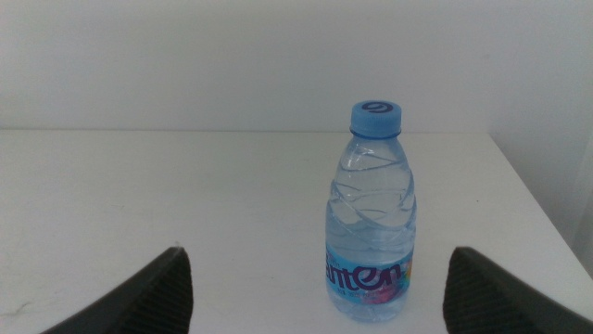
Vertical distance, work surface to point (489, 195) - 0.0 in
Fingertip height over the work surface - 6.5 in
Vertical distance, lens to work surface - 9.8 in
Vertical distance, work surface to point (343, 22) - 6.3 in
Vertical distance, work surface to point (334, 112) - 1.2 in
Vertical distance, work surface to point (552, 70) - 3.8 in
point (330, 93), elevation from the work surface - 2.3 in
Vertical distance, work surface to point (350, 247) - 2.9 in
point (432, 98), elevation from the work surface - 2.1 in
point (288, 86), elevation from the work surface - 2.7 in
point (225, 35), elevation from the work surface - 5.6 in
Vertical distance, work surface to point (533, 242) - 0.0 in
